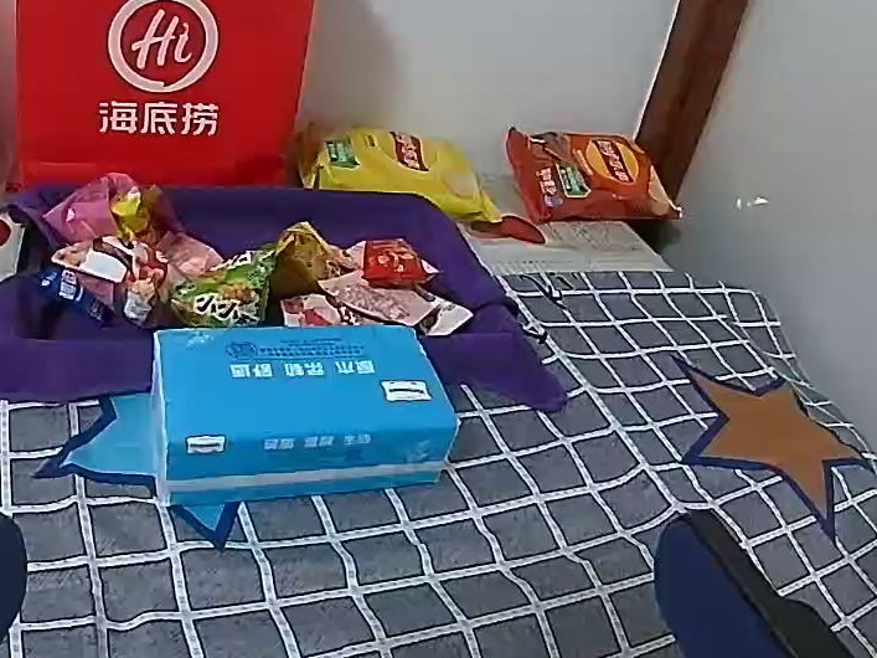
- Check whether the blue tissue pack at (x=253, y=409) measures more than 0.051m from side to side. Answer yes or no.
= yes
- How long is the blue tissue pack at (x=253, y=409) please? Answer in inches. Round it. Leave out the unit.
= 6
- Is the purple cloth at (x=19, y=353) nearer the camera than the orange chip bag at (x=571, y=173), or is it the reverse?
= purple cloth
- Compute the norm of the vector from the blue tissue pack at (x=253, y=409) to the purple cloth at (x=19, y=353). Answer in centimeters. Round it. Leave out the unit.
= 15
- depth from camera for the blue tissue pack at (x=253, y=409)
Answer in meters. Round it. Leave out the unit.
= 0.38
